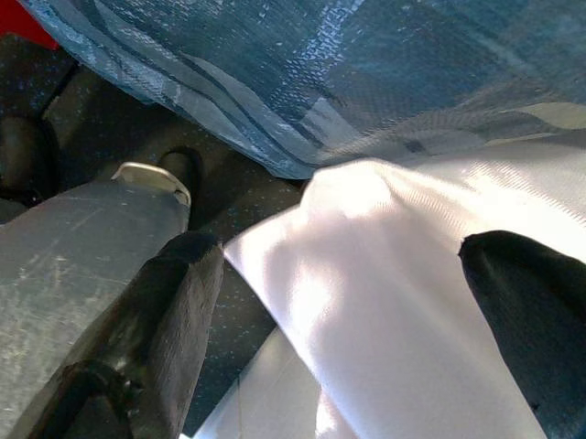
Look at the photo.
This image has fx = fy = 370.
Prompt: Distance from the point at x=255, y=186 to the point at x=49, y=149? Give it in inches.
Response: ~12.6 inches

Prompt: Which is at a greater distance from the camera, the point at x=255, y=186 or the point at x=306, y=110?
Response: My answer is the point at x=255, y=186.

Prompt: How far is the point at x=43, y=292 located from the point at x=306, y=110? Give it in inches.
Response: They're about 4.7 inches apart.

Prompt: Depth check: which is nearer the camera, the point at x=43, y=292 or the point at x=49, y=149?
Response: The closer one is the point at x=43, y=292.

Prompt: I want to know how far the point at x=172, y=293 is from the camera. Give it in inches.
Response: 2.7 inches from the camera.

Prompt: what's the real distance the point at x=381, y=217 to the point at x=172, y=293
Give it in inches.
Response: About 6.5 inches.

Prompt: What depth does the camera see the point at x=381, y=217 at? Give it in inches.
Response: Depth: 8.5 inches.

